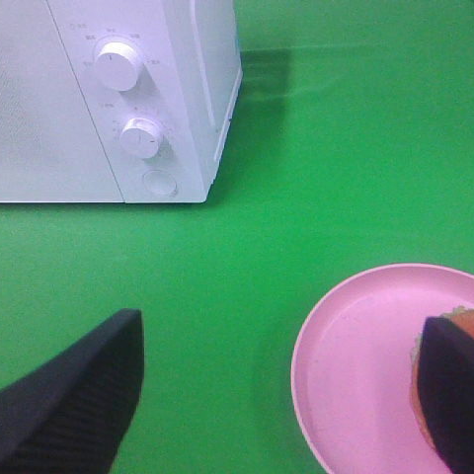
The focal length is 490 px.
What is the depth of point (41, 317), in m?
0.458
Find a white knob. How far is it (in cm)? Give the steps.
Position in the image: (118, 64)
Endpoints: (107, 87), (128, 45)
Size in the image = √((128 - 107)² + (87 - 45)²) = 47 px
Real size ≈ 4.0 cm
Depth = focal length · real size / size in the image = 490 · 4.0 / 47 = 41.7 cm
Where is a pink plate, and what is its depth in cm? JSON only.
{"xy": [351, 365], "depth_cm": 40.0}
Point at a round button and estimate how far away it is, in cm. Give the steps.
Position in the image: (160, 182)
Endpoints: (143, 182), (176, 182)
Size in the image = 176 - 143 = 33 px
Real size ≈ 3.5 cm
Depth = focal length · real size / size in the image = 490 · 3.5 / 33 = 52.0 cm
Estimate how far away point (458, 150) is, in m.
0.593
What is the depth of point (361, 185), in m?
0.561
